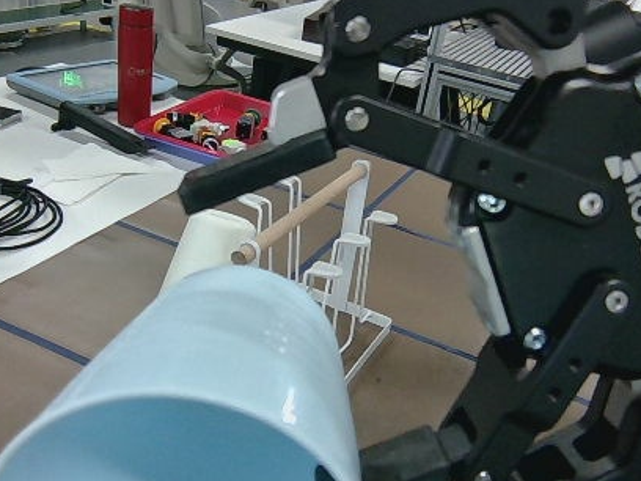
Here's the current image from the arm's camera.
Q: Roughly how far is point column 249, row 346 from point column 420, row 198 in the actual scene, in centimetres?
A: 98.6
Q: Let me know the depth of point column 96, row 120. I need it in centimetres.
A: 131.5
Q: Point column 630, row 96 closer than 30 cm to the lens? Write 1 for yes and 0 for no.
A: 1
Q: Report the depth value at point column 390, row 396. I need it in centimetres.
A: 69.3
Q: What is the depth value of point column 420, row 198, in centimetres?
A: 111.5
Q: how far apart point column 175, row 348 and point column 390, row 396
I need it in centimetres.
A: 57.3
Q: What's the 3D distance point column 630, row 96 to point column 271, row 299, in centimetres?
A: 9.6
